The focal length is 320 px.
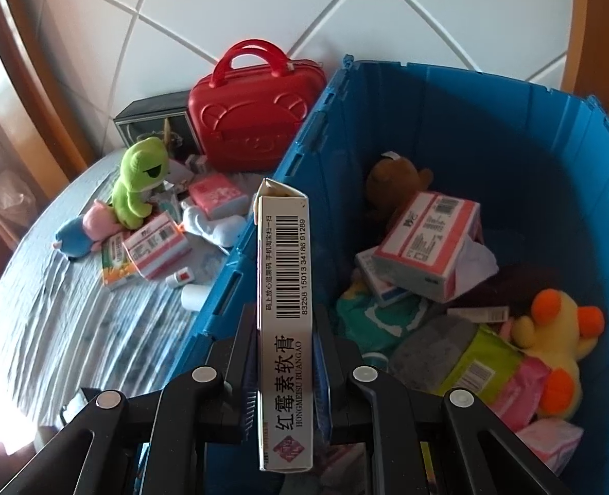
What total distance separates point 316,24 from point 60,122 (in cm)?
92.5

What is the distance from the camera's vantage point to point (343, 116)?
1.134 feet

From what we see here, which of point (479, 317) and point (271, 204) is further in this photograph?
point (479, 317)

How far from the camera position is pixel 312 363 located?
3.91 inches

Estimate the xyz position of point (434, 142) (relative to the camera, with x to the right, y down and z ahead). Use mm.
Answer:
(214, -168, 472)

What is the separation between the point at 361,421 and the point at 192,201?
680 millimetres

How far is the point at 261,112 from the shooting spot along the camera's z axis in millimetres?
604

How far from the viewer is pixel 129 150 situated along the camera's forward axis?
0.59m

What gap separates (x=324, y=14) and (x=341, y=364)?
718mm

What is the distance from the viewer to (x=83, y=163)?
3.174 ft

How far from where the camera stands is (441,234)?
314 mm

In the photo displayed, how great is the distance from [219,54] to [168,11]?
18.7 cm

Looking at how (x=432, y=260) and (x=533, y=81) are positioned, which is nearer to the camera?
(x=432, y=260)

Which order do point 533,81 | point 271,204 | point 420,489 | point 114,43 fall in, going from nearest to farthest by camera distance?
point 420,489
point 271,204
point 533,81
point 114,43

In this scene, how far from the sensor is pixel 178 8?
0.58m

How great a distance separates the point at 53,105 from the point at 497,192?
1305 mm

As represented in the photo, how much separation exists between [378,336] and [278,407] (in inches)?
9.93

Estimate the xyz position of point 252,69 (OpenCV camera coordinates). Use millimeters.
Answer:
(-107, -375, 597)

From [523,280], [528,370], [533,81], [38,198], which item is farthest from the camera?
[38,198]

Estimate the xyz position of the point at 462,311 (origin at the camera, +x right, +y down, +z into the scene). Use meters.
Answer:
(0.173, 0.072, 0.317)

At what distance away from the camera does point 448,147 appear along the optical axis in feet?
1.53

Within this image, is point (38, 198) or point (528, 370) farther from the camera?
point (38, 198)

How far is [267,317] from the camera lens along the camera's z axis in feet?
0.34
